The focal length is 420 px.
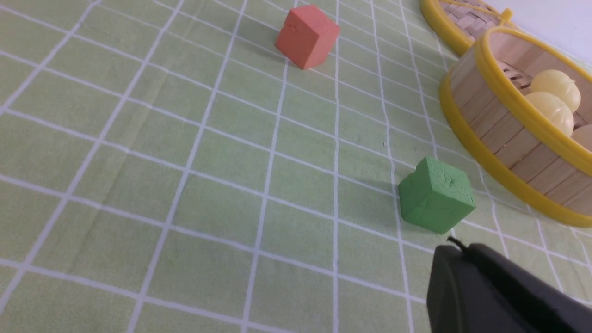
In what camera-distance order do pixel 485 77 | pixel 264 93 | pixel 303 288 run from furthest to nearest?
pixel 485 77 > pixel 264 93 > pixel 303 288

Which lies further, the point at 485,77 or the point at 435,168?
the point at 485,77

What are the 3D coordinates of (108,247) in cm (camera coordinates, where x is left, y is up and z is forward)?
(8.5, -3.4, 18.7)

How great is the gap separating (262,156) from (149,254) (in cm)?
9.9

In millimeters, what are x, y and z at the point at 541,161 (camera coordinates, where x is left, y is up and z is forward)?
(-203, 8, 351)

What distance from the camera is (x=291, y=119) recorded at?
0.999 feet

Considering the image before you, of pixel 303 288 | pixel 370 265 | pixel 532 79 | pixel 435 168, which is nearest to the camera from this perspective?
pixel 303 288

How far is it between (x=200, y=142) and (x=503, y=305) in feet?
0.649

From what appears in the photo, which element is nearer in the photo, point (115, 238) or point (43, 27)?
point (115, 238)

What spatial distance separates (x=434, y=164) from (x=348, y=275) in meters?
0.102

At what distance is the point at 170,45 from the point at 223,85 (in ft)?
0.156

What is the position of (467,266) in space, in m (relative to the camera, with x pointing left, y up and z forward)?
(-0.041, -0.023, 0.102)

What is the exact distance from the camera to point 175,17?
12.72 inches

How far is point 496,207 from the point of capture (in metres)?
0.345

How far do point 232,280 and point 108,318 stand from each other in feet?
0.185

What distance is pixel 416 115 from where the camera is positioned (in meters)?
0.390

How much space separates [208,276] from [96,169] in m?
0.078

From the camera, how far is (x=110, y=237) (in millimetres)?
191

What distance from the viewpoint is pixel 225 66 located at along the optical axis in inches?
12.19

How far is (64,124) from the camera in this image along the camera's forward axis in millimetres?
219

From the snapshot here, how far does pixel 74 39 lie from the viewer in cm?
26.2

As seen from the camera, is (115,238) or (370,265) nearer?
(115,238)

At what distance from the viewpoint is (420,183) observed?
0.279 m
